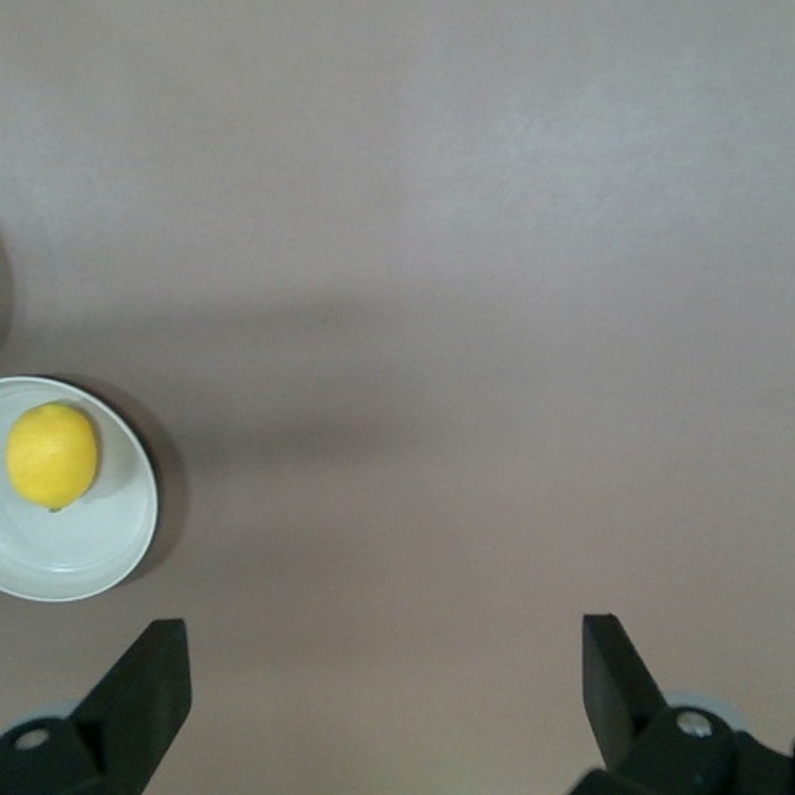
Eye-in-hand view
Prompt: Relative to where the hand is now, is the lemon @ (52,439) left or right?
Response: Looks like left.

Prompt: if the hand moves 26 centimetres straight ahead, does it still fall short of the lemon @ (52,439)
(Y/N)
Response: Y

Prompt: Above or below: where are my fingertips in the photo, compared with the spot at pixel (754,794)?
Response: In the photo, the fingertips are above the spot at pixel (754,794).

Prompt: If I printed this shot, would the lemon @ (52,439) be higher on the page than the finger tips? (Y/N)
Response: Y.

